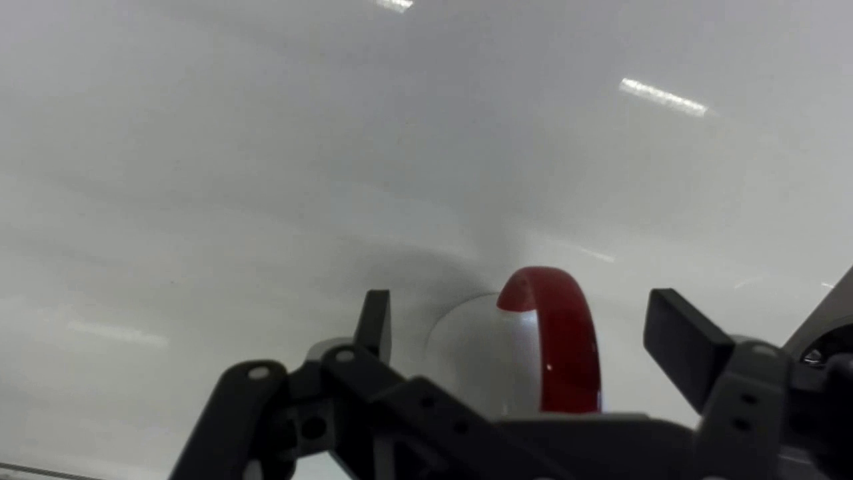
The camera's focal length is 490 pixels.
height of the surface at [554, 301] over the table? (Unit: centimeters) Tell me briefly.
It's 6.3 cm up.

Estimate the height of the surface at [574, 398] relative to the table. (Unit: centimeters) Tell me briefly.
Its height is 9.0 cm.

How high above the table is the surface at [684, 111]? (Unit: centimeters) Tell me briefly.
It's 0.0 cm up.

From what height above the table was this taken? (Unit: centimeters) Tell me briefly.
It's 17.9 cm up.

